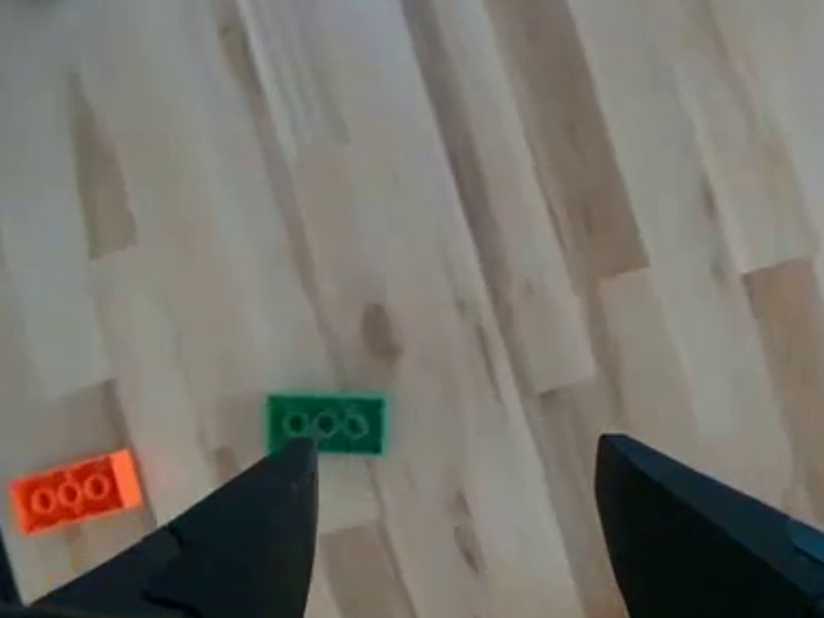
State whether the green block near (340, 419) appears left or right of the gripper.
My answer: left.

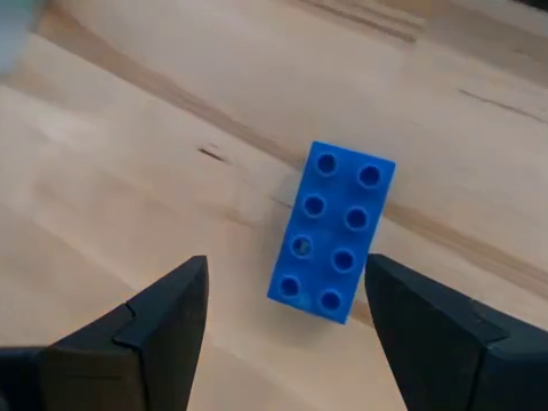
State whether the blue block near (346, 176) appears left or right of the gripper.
My answer: right.

